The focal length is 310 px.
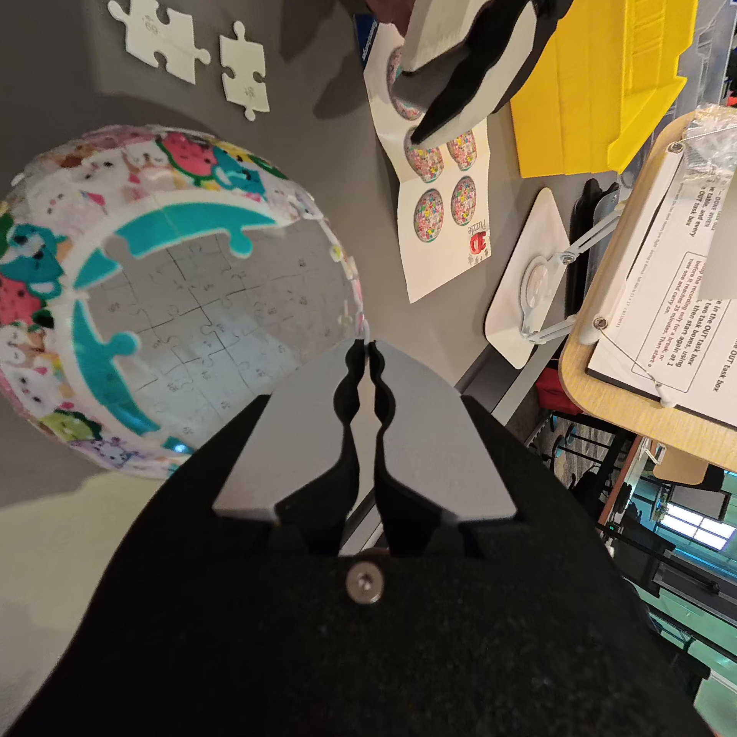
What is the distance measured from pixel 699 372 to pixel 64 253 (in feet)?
1.374

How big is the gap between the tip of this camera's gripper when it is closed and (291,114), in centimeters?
16.8

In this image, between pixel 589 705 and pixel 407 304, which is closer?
pixel 589 705

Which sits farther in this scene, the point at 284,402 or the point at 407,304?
the point at 407,304

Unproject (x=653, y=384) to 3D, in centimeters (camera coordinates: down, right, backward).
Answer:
(1.5, 26.2, -28.3)

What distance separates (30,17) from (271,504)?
215 millimetres

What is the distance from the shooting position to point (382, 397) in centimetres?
10.0

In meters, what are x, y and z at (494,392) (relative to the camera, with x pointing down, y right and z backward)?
(0.036, 0.193, -0.472)

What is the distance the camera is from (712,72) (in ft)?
1.843

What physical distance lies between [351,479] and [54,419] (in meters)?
0.078

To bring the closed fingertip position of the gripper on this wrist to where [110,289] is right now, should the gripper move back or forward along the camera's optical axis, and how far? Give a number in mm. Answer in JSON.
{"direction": "back", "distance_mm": 73}

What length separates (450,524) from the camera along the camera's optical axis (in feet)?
0.203

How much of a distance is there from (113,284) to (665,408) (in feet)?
1.289

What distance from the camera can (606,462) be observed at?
6.637 ft

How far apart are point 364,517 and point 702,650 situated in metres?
6.811

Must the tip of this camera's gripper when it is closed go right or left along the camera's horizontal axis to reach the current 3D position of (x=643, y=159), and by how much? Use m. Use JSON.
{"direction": "right", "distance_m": 0.486}

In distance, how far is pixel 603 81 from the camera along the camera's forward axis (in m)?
0.267

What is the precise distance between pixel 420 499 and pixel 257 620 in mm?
35

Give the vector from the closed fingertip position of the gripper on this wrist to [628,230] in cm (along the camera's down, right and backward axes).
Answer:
(-12.3, 25.2, -15.6)

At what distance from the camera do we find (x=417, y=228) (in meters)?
0.289

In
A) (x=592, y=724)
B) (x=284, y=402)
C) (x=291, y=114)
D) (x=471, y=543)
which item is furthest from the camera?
(x=291, y=114)

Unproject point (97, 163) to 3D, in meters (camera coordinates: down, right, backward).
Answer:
(-0.049, -0.064, -0.073)

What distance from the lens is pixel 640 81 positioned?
0.384 m

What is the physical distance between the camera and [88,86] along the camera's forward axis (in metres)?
0.139

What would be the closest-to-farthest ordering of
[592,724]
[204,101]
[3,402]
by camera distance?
[592,724] < [3,402] < [204,101]

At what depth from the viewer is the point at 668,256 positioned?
294mm

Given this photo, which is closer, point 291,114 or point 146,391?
point 146,391
